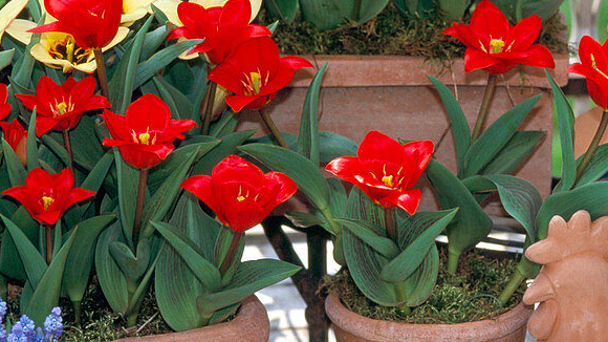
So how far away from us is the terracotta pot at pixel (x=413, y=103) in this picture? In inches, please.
Approx. 63.0 inches
